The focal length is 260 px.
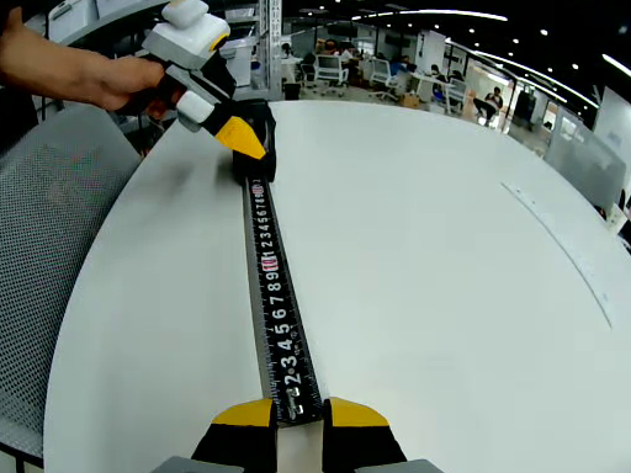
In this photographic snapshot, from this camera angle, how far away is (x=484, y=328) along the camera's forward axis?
15.5cm

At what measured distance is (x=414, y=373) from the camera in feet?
0.429

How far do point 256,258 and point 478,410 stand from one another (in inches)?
7.08

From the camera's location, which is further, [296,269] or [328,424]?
[296,269]

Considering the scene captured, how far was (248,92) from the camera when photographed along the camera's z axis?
3.257 ft

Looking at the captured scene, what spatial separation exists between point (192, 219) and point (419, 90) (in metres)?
4.955

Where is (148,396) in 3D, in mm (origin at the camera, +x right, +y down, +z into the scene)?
(-94, 87, 104)

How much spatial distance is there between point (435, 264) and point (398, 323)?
0.071 meters

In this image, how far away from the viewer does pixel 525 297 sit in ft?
0.590

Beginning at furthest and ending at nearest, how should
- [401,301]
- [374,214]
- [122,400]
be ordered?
[374,214] → [401,301] → [122,400]

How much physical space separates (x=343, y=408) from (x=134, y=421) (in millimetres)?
117

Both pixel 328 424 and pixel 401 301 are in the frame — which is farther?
pixel 401 301

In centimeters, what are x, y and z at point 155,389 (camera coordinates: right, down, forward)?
(-9.0, 8.4, 10.8)

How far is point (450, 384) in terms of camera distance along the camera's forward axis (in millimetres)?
125

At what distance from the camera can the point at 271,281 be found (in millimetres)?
159

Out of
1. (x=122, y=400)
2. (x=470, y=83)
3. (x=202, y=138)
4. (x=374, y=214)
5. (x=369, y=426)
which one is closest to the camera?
(x=369, y=426)

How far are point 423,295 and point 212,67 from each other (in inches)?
41.44

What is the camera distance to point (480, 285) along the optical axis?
18.6 cm

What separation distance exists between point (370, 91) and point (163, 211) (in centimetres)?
483.8

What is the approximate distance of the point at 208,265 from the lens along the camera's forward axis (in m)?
0.180

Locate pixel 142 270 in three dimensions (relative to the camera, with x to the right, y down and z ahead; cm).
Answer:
(-13.5, 2.3, 17.1)

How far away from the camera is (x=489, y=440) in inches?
3.72

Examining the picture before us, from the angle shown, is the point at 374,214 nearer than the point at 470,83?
Yes
